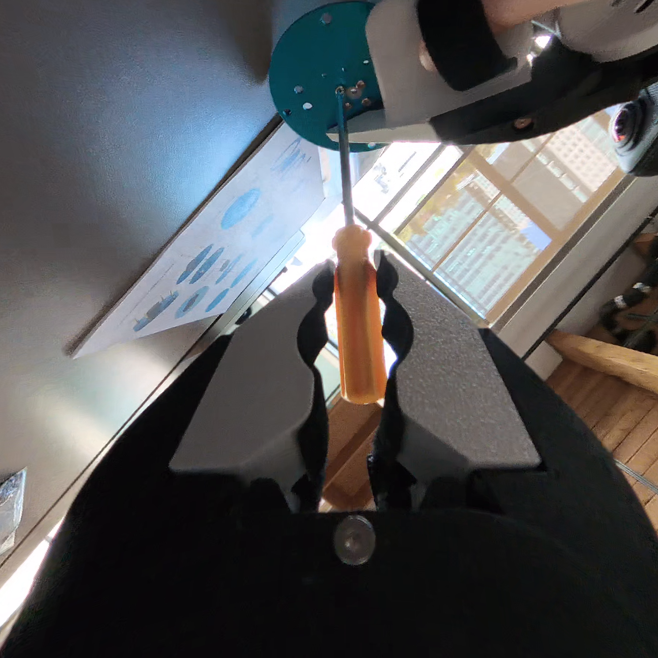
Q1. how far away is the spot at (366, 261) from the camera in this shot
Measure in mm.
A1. Roughly 137 millimeters.

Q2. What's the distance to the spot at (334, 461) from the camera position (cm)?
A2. It's roughly 351.3 centimeters from the lens.

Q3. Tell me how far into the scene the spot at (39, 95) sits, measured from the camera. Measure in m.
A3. The depth is 0.090 meters.

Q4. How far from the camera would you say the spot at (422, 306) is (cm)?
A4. Roughly 10.2 centimeters.

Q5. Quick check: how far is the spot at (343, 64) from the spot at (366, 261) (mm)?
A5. I'd say 95 millimeters.

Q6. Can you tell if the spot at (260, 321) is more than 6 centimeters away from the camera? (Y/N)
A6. Y

